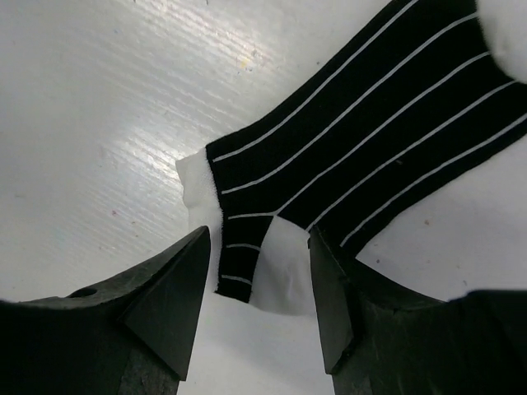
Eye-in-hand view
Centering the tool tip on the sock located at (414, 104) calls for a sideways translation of 7.2 cm to the right.
